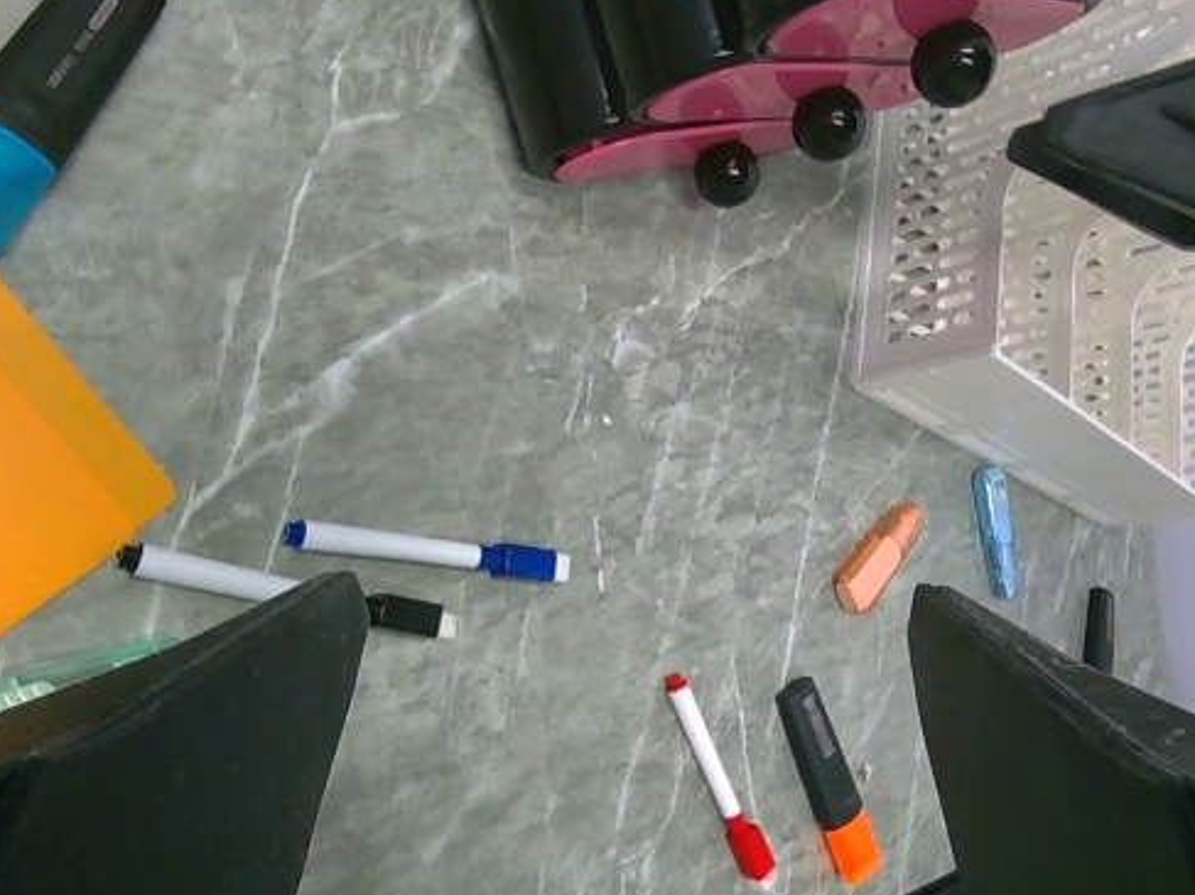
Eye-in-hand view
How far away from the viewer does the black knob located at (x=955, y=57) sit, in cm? about 33.7 cm
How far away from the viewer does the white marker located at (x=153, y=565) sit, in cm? about 28.7 cm
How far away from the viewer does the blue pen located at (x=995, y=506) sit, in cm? about 61.2 cm
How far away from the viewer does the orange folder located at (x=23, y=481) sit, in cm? about 26.9 cm
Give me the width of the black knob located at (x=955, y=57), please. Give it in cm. about 3.1 cm
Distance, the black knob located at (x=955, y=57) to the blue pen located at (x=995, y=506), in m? about 0.337 m
